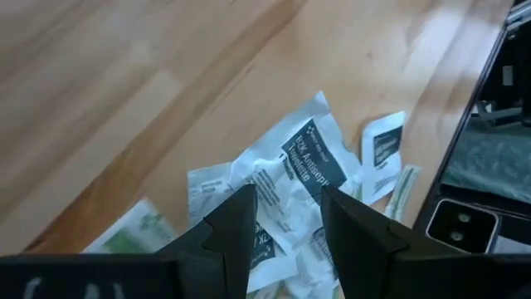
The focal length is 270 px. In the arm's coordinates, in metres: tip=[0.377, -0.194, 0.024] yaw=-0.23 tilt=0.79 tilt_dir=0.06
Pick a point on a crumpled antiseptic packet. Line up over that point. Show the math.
Crumpled antiseptic packet: at (311, 158)
Going straight down, the gripper lands at: (275, 193)
Error right in the picture ≈ 0.024 m
Error up in the picture ≈ 0.013 m
Picture right, in the arm's axes = (cos(yaw), sin(yaw)) = (cos(-0.23), sin(-0.23)) = (0.974, -0.228)
Picture up, in the arm's axes = (-sin(yaw), cos(yaw)) = (0.228, 0.974)
Move = error right × picture right + error up × picture up = 0.024 × (0.974, -0.228) + 0.013 × (0.228, 0.974) = (0.026, 0.007) m
Goal = tip + move = (0.377, -0.194) + (0.026, 0.007) = (0.403, -0.187) m
Length of the move = √(0.026² + 0.007²) = 0.027 m
Already lined up (within 0.02 m)? 0.027 ≥ 0.02, so no
